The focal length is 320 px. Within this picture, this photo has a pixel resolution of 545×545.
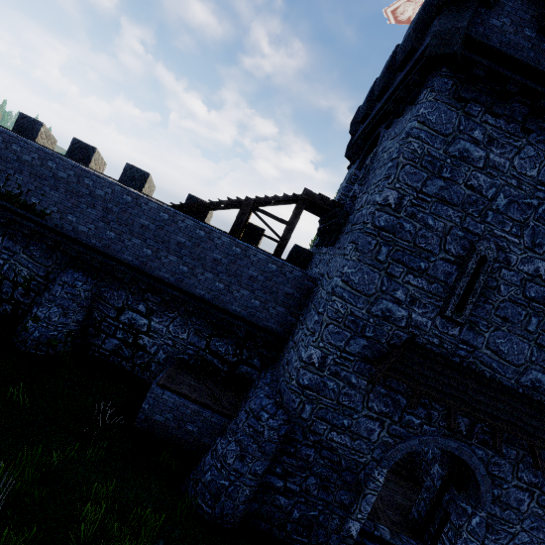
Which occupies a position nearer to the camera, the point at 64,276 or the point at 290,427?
the point at 290,427

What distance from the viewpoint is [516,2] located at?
7.93 m

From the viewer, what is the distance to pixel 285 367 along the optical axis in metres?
10.4

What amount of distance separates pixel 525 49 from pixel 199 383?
1406cm

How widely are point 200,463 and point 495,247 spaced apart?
10.4 m

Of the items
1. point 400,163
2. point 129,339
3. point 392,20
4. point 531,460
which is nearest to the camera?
point 400,163

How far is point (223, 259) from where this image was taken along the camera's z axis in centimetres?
1199

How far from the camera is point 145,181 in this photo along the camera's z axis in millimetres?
15968

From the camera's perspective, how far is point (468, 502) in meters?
9.76

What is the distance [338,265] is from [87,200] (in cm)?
954

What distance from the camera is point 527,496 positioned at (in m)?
9.43

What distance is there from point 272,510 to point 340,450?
2.40 metres

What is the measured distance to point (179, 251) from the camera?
1196 cm

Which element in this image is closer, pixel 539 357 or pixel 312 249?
pixel 539 357

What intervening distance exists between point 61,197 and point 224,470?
1090 centimetres

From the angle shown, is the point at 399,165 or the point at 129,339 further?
the point at 129,339

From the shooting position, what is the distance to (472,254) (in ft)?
28.9

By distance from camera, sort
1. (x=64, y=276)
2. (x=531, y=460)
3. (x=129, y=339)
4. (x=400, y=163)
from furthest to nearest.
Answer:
(x=129, y=339) → (x=64, y=276) → (x=531, y=460) → (x=400, y=163)

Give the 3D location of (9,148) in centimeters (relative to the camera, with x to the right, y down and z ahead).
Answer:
(-988, -469, 1165)

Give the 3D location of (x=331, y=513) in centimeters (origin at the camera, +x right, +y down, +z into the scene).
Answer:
(165, 669, 922)

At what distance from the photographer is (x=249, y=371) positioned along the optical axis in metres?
12.8

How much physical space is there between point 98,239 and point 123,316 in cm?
316

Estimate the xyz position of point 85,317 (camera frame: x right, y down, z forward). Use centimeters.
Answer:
(-729, 173, 1249)
